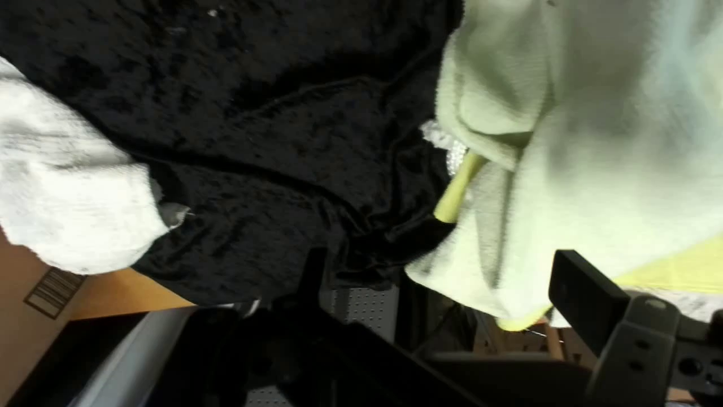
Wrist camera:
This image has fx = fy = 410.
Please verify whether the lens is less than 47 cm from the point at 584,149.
yes
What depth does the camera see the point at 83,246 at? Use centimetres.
37.9 cm
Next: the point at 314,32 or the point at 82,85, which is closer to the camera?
the point at 314,32
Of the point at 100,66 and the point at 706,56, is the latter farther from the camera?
no
